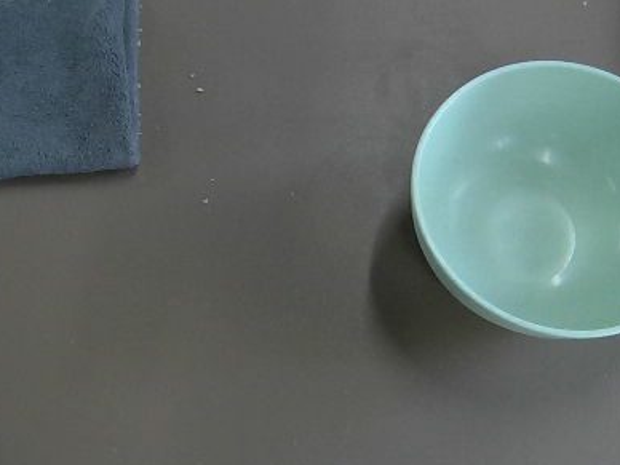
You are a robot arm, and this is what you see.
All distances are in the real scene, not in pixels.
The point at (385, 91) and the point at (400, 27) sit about 43 millimeters from each other.
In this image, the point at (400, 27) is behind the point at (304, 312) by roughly 63 millimeters.
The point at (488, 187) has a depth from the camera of 388 millimeters.
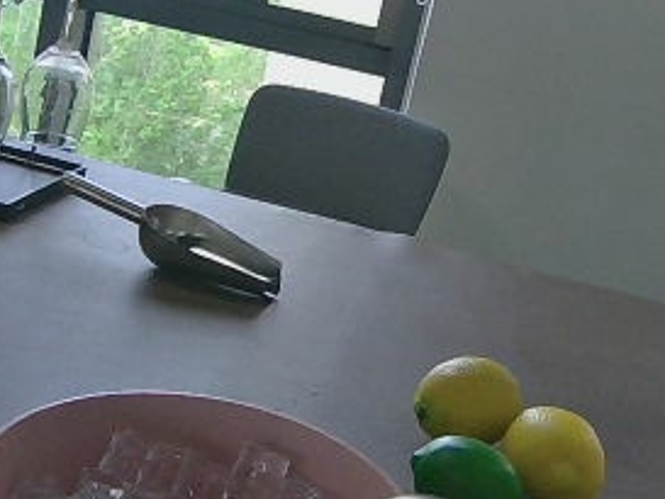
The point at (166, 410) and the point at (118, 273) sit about 461 millimeters from each other.
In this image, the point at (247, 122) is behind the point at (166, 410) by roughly 1773 millimeters.
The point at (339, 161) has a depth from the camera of 2312 millimeters.
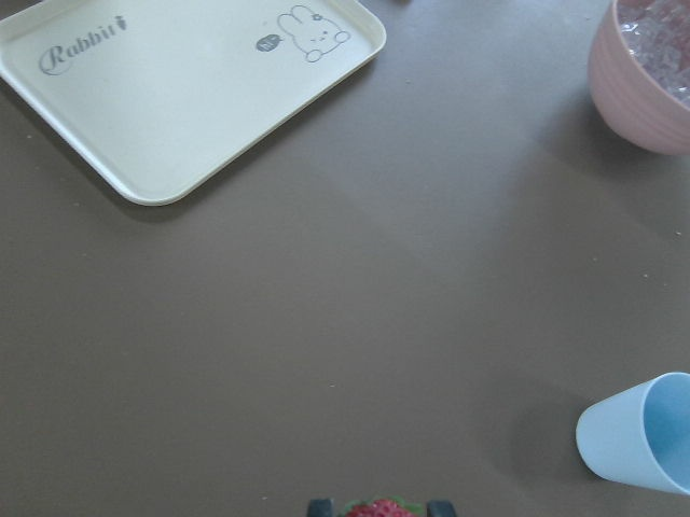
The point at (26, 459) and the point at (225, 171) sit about 245 millimeters from each other.
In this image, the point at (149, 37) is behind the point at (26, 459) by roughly 144 millimeters.
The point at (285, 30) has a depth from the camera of 489 millimeters.
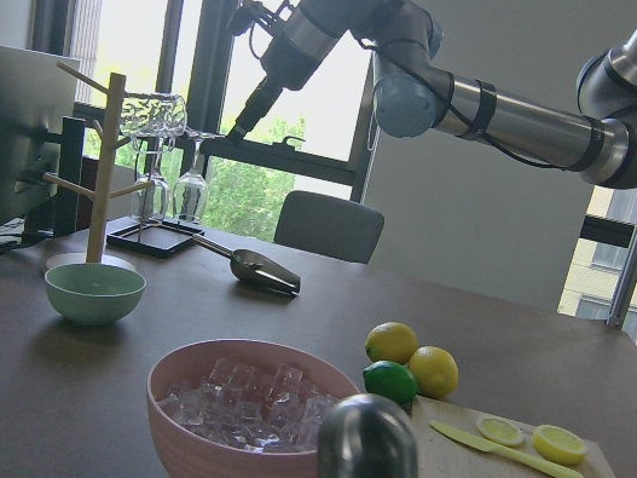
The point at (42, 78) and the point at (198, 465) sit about 903 millimeters from each other.
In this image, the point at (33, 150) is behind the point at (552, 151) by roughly 322 millimeters.
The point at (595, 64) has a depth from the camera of 861 millimeters.
